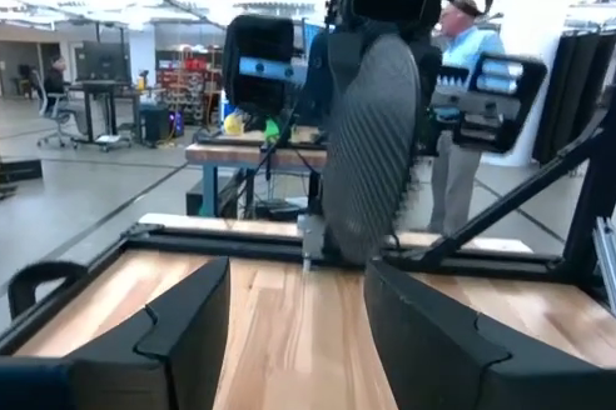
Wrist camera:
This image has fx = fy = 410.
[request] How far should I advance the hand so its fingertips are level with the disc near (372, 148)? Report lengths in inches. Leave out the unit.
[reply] 1.2
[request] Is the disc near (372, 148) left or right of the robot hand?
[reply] right
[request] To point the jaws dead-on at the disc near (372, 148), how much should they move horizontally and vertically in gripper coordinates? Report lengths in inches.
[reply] 1.0 to the right / 1.2 up
